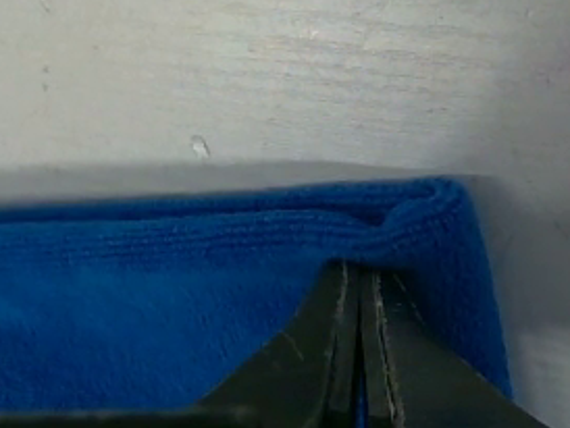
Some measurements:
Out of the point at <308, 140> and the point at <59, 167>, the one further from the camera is the point at <59, 167>.
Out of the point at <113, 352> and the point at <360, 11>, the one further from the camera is the point at <113, 352>.
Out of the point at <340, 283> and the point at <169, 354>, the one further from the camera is the point at <169, 354>.
